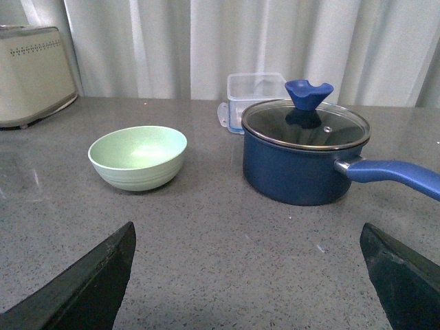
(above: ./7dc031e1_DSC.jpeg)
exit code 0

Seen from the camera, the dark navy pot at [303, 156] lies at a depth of 31 cm.
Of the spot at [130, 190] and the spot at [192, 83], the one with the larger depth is the spot at [192, 83].
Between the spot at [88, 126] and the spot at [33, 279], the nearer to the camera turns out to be the spot at [33, 279].
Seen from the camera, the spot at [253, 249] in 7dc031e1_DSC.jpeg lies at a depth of 29 cm.
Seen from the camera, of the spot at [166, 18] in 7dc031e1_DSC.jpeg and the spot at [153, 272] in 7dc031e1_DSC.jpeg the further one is the spot at [166, 18] in 7dc031e1_DSC.jpeg.
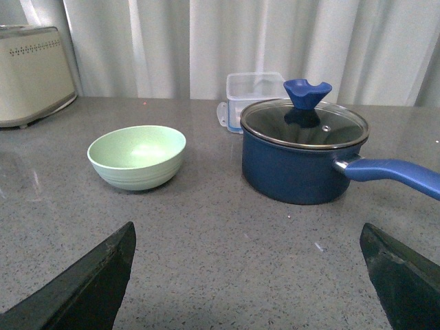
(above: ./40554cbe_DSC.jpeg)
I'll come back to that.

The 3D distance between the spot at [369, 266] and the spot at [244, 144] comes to 29 cm.
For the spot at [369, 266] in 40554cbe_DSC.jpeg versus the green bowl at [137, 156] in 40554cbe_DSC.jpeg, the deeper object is the green bowl at [137, 156] in 40554cbe_DSC.jpeg.
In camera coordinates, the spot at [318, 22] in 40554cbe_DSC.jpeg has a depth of 63 cm.
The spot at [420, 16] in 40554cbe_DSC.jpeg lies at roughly 60 cm from the camera.
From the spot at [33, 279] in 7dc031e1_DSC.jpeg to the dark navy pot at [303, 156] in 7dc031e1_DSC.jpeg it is 30 cm.
